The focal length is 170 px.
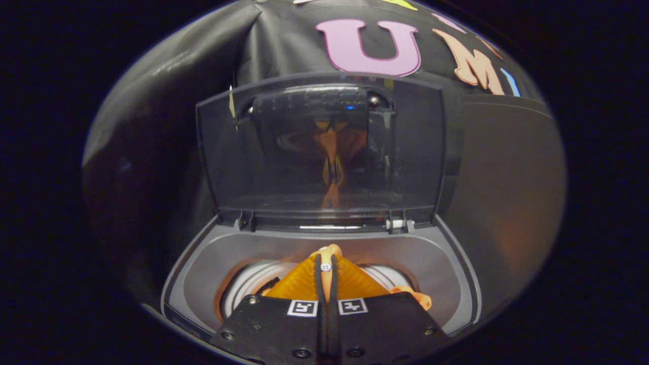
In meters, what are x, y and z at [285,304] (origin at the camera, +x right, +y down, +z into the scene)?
(-0.021, 0.065, 0.060)

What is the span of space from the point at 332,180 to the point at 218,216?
215 millimetres

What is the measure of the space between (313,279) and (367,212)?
159mm

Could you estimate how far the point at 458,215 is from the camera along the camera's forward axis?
0.42m

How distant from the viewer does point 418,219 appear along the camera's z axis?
0.764 feet

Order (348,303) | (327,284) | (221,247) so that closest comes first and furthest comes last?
(348,303) → (327,284) → (221,247)

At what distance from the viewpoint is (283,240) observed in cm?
21.4

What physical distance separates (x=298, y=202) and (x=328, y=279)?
154 millimetres

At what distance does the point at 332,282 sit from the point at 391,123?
0.670 feet

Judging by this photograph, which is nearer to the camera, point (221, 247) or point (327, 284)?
point (327, 284)

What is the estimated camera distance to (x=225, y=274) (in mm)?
187

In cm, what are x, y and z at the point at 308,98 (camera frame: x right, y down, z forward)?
(-2.2, -11.5, 15.7)

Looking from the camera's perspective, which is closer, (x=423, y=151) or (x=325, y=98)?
(x=325, y=98)

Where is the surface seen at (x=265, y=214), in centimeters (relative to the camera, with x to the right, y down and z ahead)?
(-10.0, 4.6, 24.6)

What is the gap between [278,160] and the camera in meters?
0.21

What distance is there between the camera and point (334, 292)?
80mm

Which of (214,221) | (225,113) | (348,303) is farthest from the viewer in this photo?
(214,221)

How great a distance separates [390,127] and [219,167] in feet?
0.85

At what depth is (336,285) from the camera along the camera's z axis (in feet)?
0.29

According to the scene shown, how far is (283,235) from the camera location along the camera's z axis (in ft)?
0.71

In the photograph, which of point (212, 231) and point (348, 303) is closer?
point (348, 303)

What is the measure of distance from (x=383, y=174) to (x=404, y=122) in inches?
3.42

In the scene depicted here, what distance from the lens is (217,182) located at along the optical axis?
0.23m
